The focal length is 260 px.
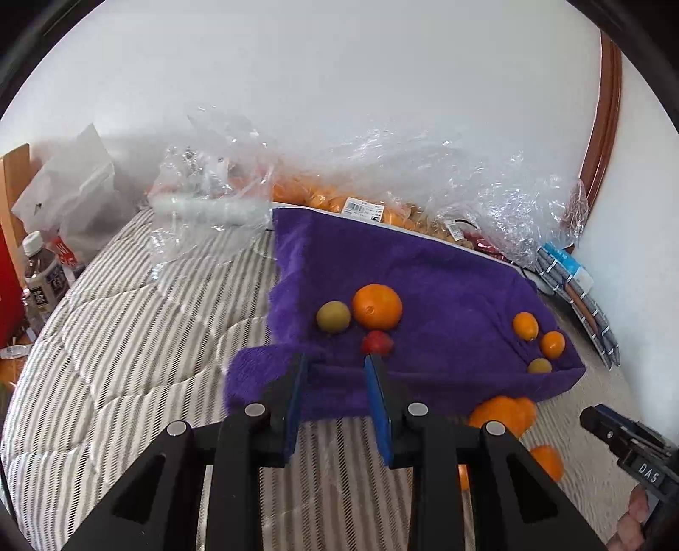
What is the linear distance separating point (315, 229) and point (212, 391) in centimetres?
18.3

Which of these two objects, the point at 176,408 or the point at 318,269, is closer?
the point at 176,408

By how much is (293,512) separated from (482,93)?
2.051 ft

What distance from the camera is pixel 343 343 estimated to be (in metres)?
0.190

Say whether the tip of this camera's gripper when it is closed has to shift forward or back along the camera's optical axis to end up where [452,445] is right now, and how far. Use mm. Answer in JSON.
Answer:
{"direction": "back", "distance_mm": 74}

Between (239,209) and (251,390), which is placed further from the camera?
(239,209)

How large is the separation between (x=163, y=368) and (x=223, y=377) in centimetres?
4.3

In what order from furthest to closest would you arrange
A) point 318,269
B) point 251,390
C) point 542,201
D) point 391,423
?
point 542,201 → point 318,269 → point 251,390 → point 391,423

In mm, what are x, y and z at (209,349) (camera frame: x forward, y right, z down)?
(163, -87, 39)

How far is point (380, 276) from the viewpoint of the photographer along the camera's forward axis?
10.65 inches

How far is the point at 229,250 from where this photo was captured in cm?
25.3

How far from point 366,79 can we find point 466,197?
26.4 centimetres

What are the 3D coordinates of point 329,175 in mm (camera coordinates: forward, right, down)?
(380, -10, -185)

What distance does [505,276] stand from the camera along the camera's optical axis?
12.77 inches

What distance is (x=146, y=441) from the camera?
100 millimetres

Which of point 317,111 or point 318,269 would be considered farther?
point 317,111

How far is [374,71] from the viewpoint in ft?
1.009

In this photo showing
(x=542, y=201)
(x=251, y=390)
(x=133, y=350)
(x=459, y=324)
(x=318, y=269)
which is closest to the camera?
(x=251, y=390)

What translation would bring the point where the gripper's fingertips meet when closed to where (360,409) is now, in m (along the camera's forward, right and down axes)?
(0.016, 0.015, 0.036)

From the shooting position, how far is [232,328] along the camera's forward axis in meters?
0.184

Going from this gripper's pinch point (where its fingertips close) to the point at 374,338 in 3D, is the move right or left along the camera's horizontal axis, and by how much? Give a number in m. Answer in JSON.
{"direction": "right", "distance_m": 0.028}

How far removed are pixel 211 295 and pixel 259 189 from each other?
111 millimetres

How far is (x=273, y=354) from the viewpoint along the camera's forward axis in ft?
0.412

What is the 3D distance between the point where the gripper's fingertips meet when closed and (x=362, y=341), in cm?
5.5

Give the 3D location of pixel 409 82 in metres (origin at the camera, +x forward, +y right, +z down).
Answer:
(0.320, 0.125, -0.359)

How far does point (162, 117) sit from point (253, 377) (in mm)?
474

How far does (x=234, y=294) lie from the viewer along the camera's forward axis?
0.690ft
